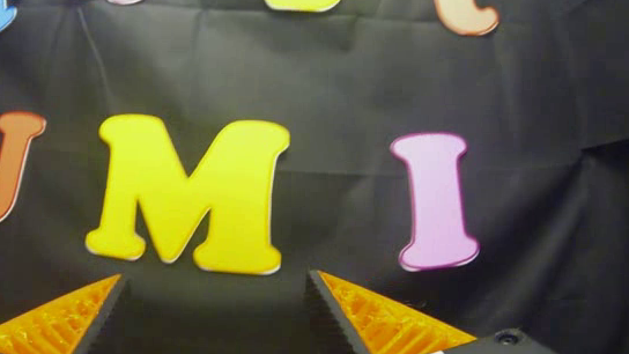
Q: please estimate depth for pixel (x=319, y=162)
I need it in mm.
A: Approximately 386 mm.
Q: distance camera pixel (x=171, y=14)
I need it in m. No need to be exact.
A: Approximately 0.40 m.
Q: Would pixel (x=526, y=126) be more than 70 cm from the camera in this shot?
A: Nope.
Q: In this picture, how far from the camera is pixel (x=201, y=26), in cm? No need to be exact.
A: Approximately 40 cm.
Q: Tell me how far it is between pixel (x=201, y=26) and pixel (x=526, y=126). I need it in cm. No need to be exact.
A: Approximately 44 cm.
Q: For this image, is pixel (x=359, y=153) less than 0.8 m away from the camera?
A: Yep.
